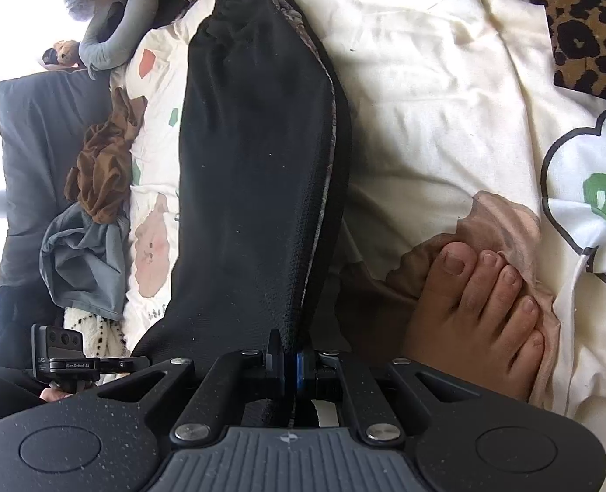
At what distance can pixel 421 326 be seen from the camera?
199 millimetres

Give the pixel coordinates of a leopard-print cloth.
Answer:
(591,30)

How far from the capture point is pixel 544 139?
0.141 meters

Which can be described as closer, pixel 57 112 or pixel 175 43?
pixel 175 43

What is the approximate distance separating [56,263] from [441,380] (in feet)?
3.266

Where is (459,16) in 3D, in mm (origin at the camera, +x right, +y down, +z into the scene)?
(115, -168, 173)

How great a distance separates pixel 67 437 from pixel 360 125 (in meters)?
0.261

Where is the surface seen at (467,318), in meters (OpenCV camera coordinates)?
(0.100, 0.043, 0.177)

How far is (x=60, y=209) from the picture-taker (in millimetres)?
815

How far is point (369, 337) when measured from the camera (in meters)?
0.243

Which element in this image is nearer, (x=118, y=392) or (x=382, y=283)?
(x=118, y=392)

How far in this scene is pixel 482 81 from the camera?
0.167m

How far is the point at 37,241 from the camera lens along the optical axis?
2.577ft

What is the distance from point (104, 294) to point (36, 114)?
2.009 feet

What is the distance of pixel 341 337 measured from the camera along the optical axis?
0.264 metres

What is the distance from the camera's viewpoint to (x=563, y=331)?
13.1cm

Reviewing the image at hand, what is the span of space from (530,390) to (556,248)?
85mm

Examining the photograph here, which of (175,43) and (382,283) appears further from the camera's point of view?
(175,43)
